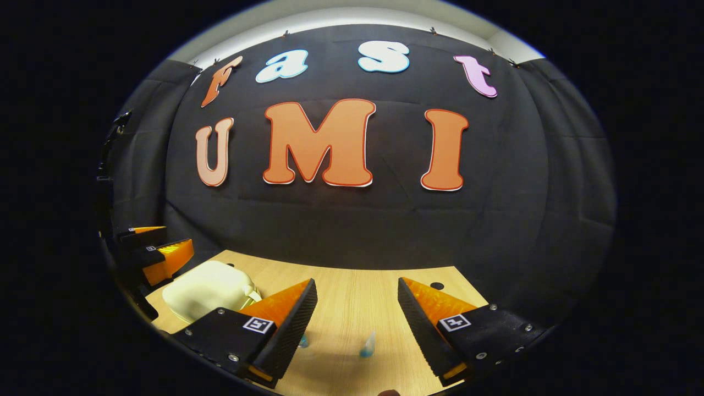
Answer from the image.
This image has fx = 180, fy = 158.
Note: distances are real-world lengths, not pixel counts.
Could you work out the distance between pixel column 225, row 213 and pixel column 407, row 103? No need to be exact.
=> The distance is about 33 in.
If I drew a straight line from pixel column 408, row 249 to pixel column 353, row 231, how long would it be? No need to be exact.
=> roughly 9 in
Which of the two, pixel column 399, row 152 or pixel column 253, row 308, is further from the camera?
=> I'd go with pixel column 399, row 152.
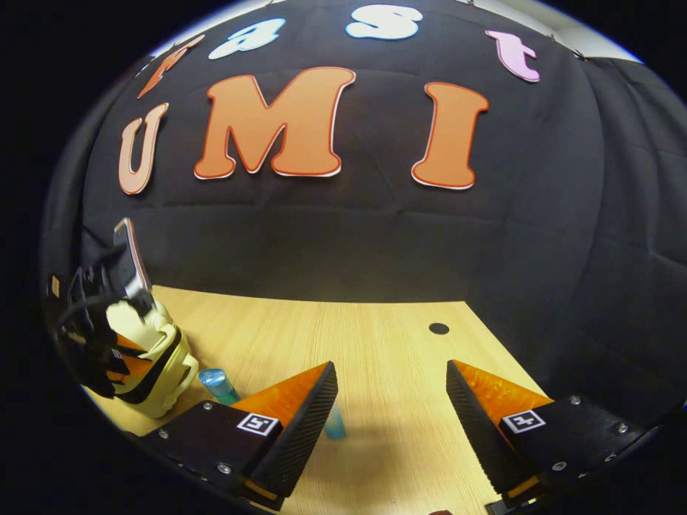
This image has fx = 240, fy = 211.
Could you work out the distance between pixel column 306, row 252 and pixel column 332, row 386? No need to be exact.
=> The distance is about 19 in.
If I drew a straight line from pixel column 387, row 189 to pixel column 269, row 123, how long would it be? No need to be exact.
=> roughly 13 in
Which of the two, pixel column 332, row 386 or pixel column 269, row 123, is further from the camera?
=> I'd go with pixel column 269, row 123.
